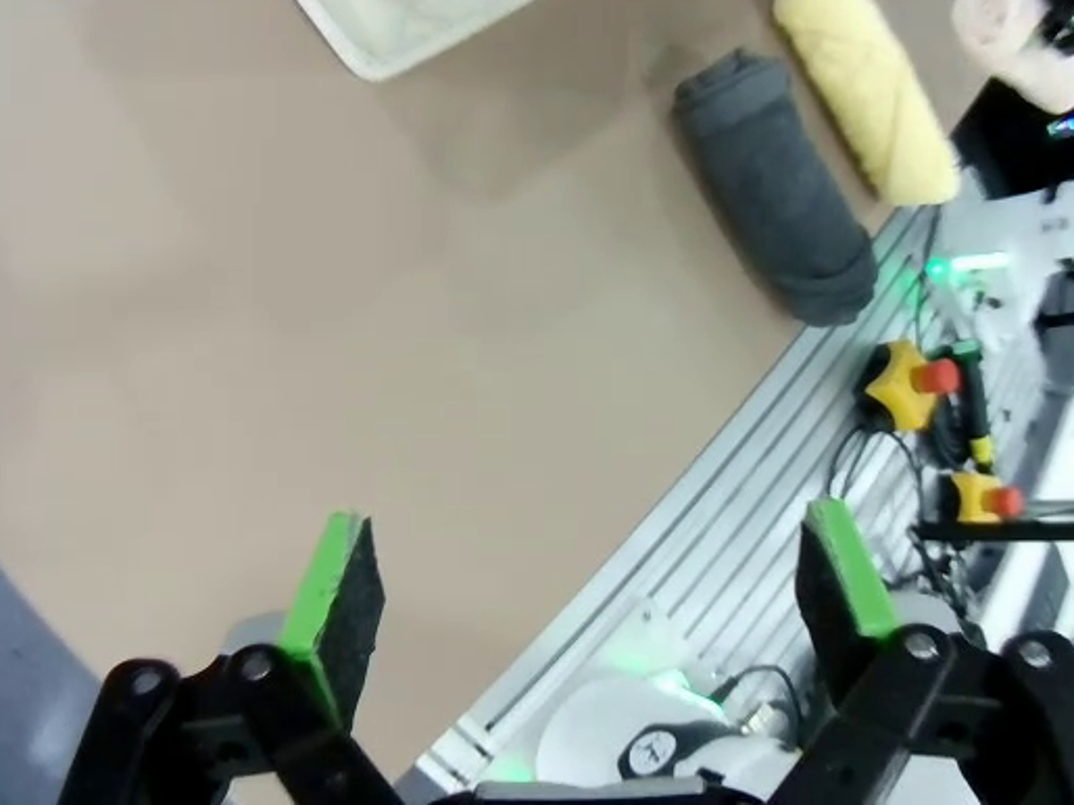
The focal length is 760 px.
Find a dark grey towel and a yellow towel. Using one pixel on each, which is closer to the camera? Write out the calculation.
Dark grey towel: pixel (783, 205), depth ~ 49.5 cm
Yellow towel: pixel (849, 49), depth ~ 57.3 cm
Comparison: 49.5 < 57.3
Closer: dark grey towel
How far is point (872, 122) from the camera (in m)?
0.592
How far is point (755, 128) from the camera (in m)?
0.479
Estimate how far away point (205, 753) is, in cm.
8.8
